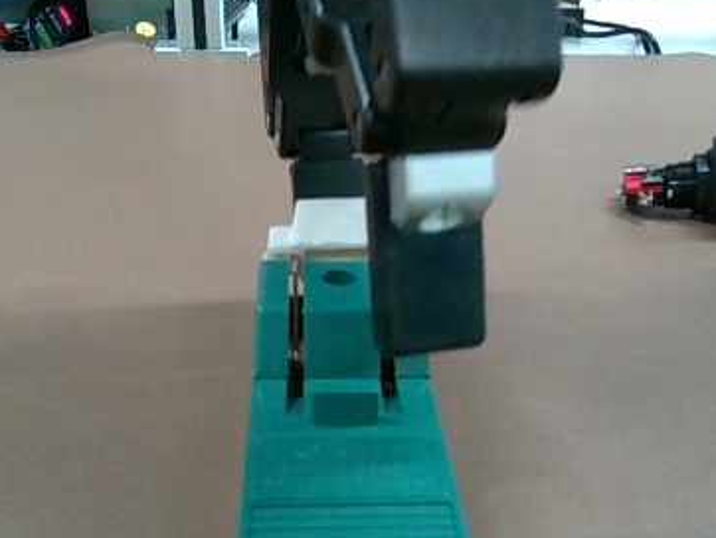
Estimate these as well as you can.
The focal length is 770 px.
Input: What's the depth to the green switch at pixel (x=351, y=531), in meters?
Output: It's about 0.138 m away.
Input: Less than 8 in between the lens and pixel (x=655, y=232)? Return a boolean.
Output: false
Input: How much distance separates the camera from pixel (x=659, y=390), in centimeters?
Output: It's roughly 23.6 cm from the lens.
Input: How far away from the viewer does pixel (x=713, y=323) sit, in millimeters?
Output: Somewhere near 275 mm.
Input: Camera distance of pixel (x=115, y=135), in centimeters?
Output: The camera is 46.1 cm from pixel (x=115, y=135).
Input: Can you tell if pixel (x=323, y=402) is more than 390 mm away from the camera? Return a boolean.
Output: false
